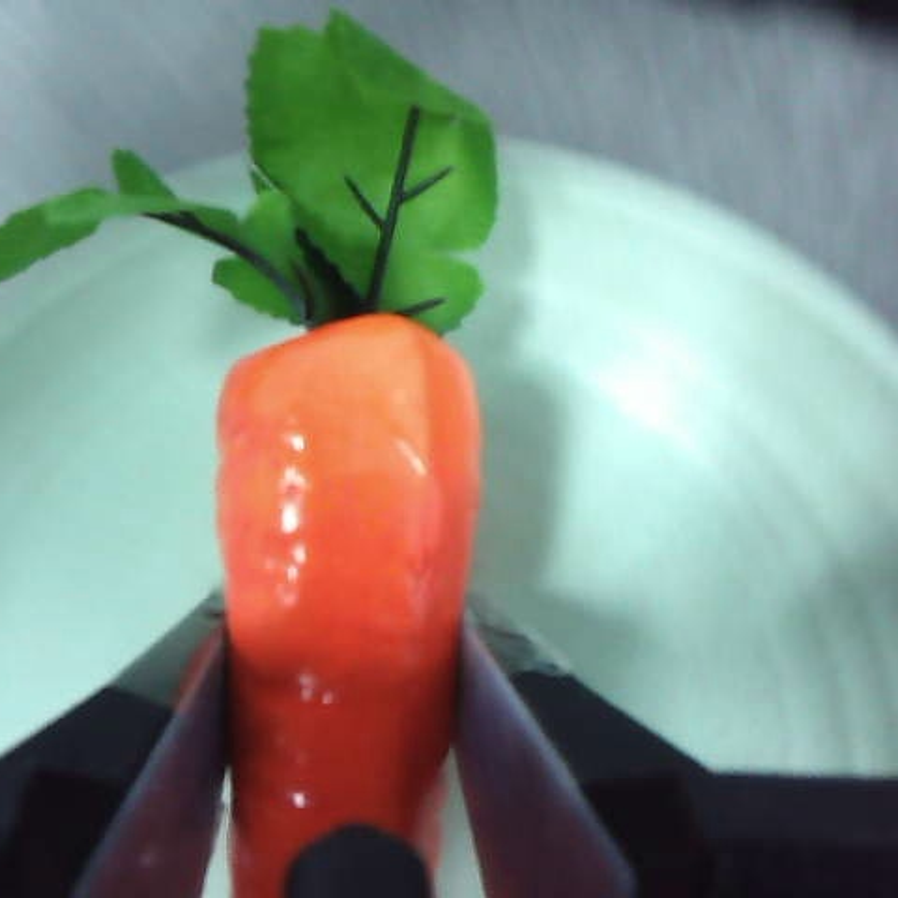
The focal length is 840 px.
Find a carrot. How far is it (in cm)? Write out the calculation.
Pixel: (348, 421)
Endpoints: (227, 606), (461, 606)
Span in pixels = 461 − 227 = 234 px
Real span ≈ 3.2 cm
Depth = focal length × real span ÷ span in pixels = 840 × 3.2 ÷ 234 = 11.5 cm
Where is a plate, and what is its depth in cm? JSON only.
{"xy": [706, 513], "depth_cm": 14.4}
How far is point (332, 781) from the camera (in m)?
0.106
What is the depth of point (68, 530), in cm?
17.1
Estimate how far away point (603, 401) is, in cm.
15.5
